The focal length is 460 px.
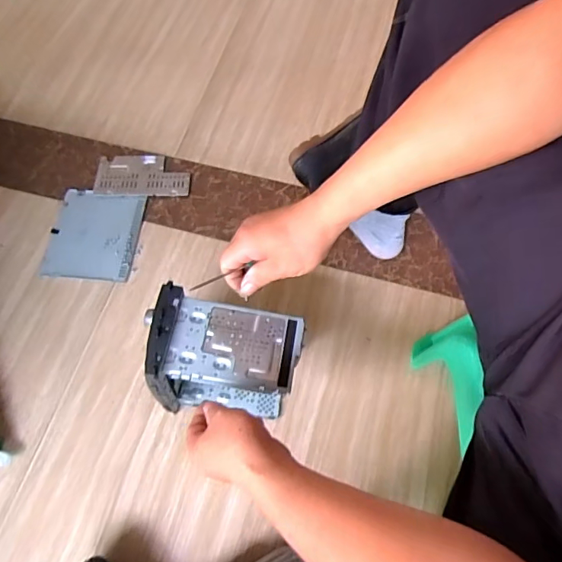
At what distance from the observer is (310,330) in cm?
74.5

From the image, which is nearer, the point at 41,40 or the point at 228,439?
the point at 228,439

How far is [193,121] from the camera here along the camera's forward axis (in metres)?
0.937

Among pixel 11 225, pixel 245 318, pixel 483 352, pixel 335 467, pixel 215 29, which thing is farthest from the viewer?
pixel 215 29

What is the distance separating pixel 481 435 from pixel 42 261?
0.744 meters

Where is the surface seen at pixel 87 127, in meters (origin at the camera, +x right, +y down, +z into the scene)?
(-0.395, -0.313, 0.936)

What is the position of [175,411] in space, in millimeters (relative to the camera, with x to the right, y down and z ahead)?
(-160, 198, 697)

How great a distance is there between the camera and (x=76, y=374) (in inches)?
28.76

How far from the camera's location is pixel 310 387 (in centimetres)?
71.7

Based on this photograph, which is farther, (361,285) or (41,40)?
(41,40)

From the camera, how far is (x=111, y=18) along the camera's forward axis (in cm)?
112.8

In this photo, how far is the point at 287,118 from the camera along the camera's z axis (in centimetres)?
95.6

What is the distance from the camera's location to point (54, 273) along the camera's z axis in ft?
2.620

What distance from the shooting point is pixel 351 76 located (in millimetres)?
967

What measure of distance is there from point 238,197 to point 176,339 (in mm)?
392

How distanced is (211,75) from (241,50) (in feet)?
0.309

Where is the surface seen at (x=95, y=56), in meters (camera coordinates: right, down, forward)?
(-0.428, -0.518, 1.061)

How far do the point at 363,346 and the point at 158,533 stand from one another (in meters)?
0.407

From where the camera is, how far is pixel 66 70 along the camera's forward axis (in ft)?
3.371

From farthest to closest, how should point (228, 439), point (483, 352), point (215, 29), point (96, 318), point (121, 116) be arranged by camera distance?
1. point (215, 29)
2. point (121, 116)
3. point (96, 318)
4. point (483, 352)
5. point (228, 439)

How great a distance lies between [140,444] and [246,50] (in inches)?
32.80

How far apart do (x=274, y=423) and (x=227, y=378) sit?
195 mm
